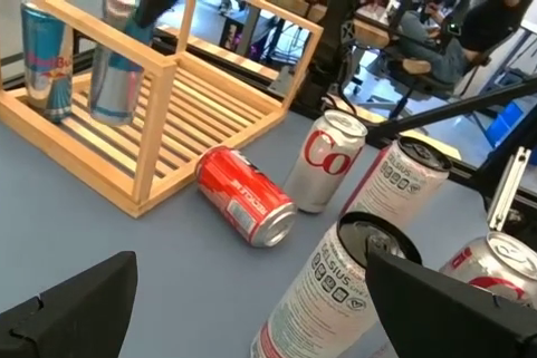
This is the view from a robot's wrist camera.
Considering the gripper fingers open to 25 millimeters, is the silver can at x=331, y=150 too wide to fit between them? Yes.
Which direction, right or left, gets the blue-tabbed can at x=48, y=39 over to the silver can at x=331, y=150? right
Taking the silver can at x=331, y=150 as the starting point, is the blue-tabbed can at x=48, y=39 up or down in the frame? up
